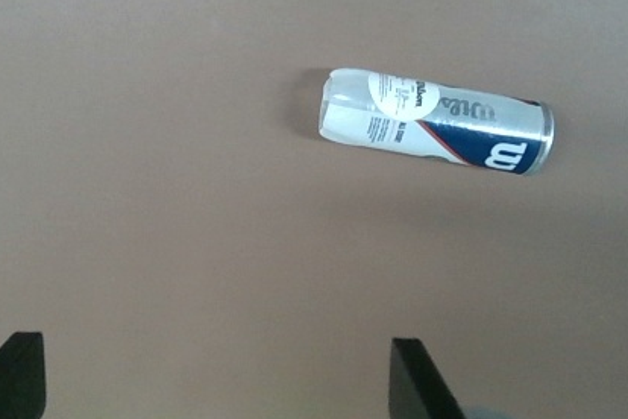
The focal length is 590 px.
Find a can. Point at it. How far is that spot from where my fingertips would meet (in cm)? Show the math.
Where the fingertips would meet: at (218, 371), depth ≈ 16.4 cm
Can: at (376, 111), depth ≈ 55.5 cm
Forward = object depth - fingertip depth = 55.5 - 16.4 = 39.1 cm
Right of the fingertips ≈ 12.5 cm
Down from the fingertips ≈ -9.8 cm
Distance = √(forward² + right² + down²) = √(39.1² + 12.5² + (-9.8)²) = 42.2 cm
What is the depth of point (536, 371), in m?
0.687
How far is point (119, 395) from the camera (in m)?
0.714
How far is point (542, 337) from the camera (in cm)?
67.7
